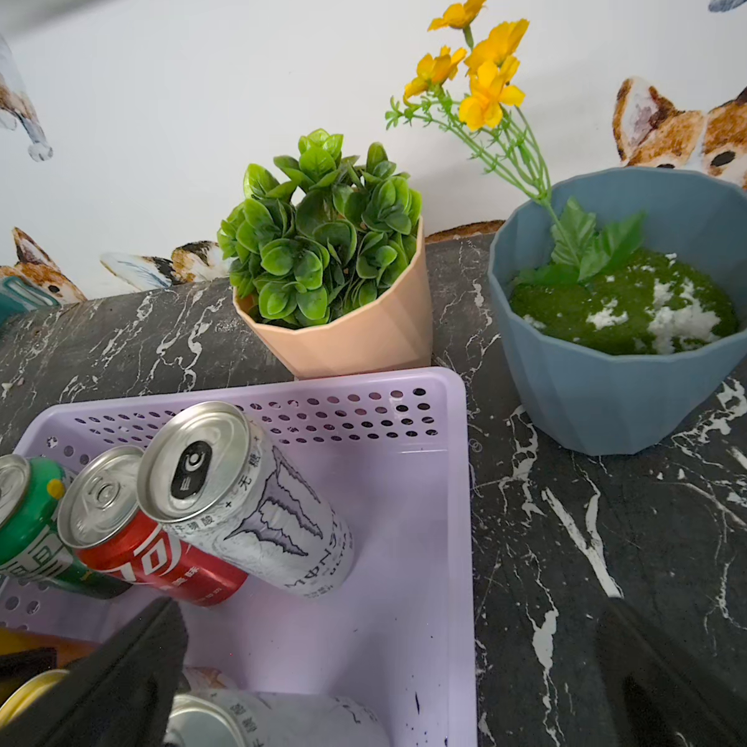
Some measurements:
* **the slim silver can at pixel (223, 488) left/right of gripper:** left
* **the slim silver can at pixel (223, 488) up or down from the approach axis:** down
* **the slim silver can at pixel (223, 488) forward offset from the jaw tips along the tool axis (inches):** 2.9
